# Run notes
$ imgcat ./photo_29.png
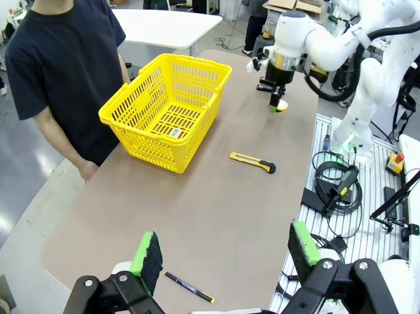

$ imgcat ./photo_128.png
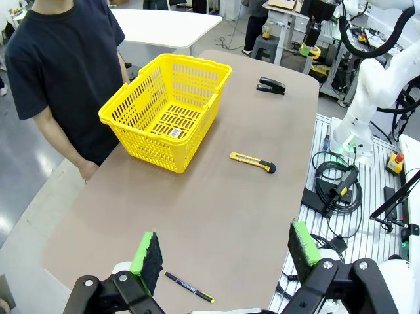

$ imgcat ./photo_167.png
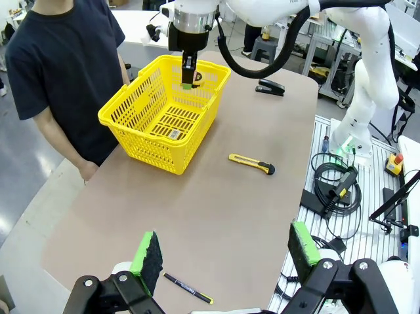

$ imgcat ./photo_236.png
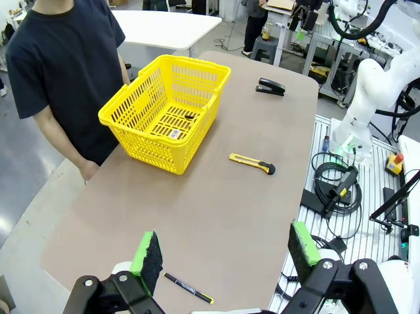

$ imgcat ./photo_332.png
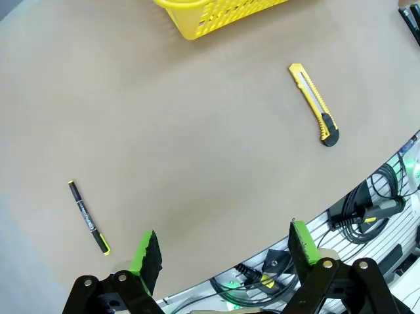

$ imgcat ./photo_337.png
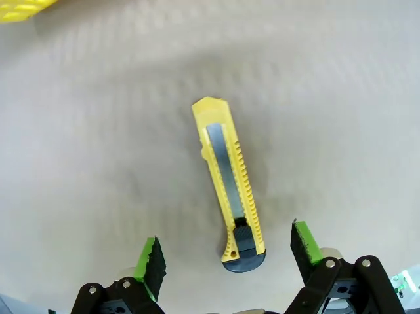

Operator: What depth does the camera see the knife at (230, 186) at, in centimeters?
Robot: 16.0 cm
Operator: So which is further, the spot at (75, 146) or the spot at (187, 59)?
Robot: the spot at (75, 146)
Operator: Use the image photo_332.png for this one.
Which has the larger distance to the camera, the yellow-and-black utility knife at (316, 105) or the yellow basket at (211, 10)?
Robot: the yellow-and-black utility knife
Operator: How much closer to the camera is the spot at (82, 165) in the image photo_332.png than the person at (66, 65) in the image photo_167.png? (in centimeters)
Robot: 23.0 cm
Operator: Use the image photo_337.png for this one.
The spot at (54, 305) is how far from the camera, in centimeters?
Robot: 24.9 cm
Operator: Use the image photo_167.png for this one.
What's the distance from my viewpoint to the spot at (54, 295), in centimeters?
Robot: 112.4 cm
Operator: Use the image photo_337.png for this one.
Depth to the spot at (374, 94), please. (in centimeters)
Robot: 14.0 cm
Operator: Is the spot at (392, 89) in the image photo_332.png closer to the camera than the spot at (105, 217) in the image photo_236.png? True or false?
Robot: true
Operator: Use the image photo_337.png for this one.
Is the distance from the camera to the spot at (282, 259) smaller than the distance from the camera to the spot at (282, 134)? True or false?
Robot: false
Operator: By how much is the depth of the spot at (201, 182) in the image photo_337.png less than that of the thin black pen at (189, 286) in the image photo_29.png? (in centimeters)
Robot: 32.0 cm
